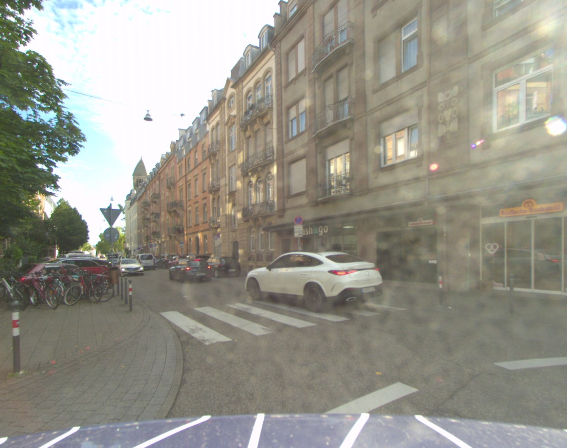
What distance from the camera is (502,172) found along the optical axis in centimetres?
1013

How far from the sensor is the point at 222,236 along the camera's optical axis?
1144 inches

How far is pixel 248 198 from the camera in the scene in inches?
977

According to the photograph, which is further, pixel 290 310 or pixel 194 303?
pixel 194 303

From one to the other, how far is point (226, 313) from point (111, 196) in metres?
36.5

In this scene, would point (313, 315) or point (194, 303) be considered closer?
point (313, 315)

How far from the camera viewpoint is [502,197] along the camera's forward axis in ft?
29.6

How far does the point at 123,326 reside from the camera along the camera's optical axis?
23.2ft

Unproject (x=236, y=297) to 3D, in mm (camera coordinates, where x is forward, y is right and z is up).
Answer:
(11772, -1859, -2887)

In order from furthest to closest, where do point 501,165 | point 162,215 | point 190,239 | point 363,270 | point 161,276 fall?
1. point 162,215
2. point 190,239
3. point 161,276
4. point 501,165
5. point 363,270

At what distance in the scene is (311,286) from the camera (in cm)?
793

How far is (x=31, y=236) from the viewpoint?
1353 inches

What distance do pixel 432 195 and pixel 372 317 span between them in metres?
6.22

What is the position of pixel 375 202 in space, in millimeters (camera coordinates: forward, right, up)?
(14133, 3978, 888)

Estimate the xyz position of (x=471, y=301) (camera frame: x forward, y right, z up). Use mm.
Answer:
(9597, 5681, -2372)

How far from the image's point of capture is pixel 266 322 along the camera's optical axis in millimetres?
7297

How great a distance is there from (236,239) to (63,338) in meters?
21.0

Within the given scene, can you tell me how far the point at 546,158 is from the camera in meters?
9.29

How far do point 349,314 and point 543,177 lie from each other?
21.6 ft

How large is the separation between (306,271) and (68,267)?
9799 millimetres

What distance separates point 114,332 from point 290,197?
14.4 m

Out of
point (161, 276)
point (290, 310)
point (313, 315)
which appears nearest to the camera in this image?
point (313, 315)

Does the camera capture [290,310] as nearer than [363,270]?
No
